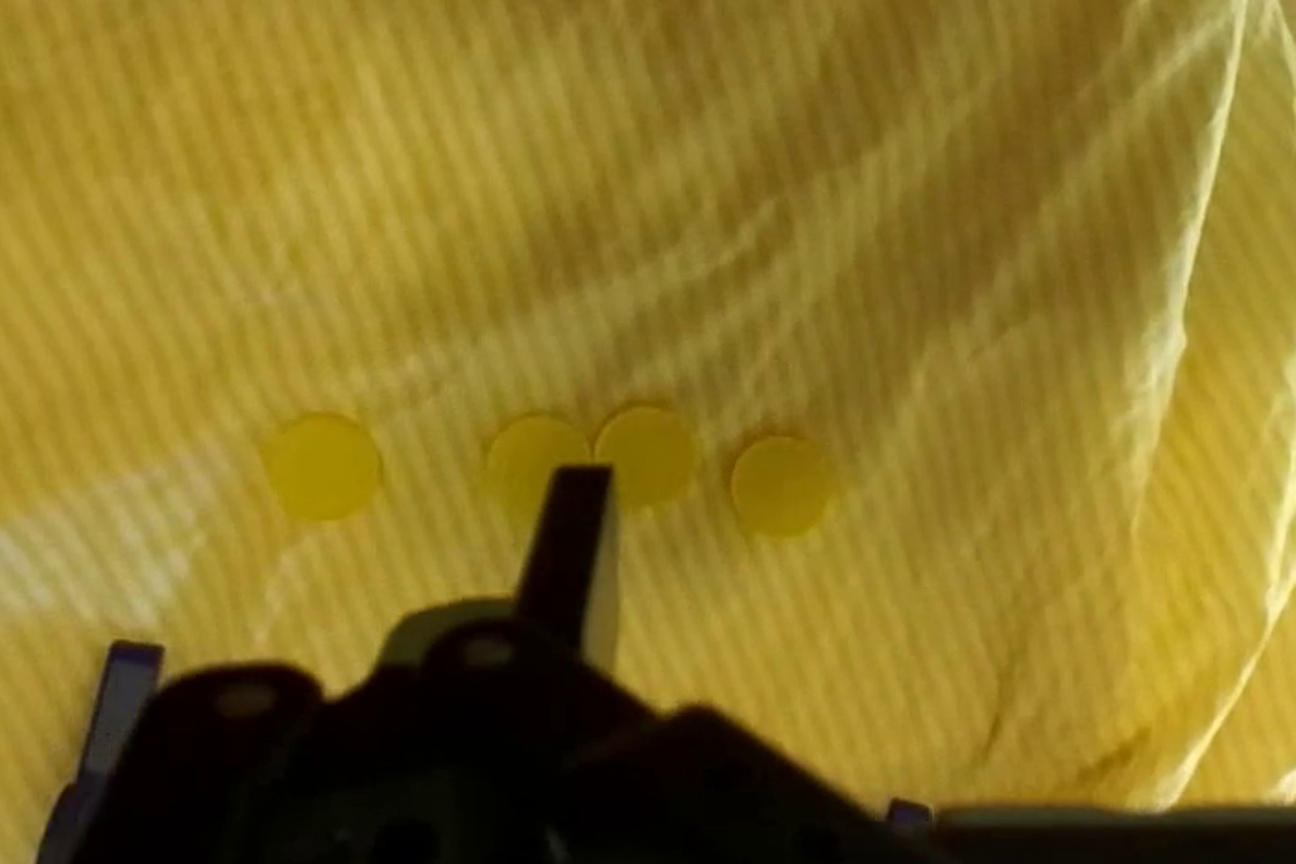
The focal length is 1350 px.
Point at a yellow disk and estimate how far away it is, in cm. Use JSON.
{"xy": [322, 456], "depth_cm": 40.3}
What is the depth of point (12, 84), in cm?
37.4
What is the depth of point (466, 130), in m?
0.40
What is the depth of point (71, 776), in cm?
41.8
